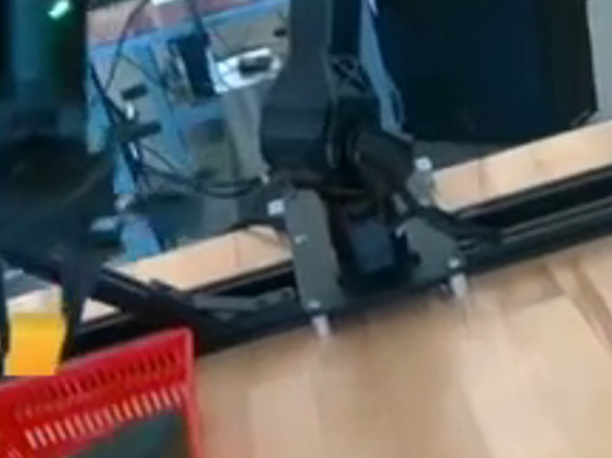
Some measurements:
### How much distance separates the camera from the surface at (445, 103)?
109.8 in

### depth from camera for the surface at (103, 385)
24.5 in

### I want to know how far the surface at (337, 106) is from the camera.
25.2 in

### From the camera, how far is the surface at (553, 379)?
22.2 in

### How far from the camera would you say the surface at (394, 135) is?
26.6 in

